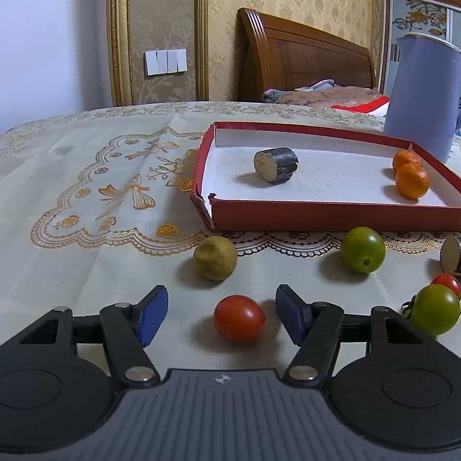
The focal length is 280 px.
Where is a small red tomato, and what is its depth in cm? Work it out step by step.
Pixel: (238, 317)
Endpoints: (213, 312), (264, 325)
Apparent size = √((264 - 213)² + (325 - 312)²) = 53 px
Real size ≈ 2.8 cm
Depth = focal length × real size / apparent size = 280 × 2.8 / 53 = 14.8 cm
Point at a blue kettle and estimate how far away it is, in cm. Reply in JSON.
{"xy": [422, 114], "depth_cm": 37.1}
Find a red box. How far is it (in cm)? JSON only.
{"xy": [341, 188], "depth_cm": 28.8}
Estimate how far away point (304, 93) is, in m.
1.193
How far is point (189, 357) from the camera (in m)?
0.137
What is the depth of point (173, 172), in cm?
30.9
